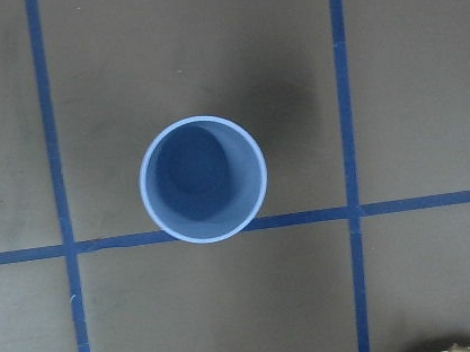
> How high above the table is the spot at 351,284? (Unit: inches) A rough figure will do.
0 inches
